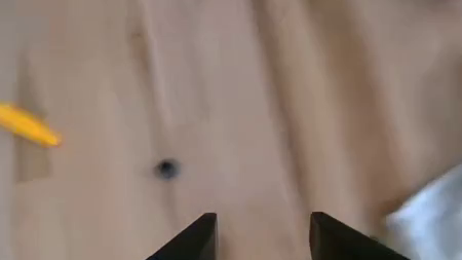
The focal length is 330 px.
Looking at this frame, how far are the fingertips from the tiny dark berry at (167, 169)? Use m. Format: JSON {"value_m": 0.156}
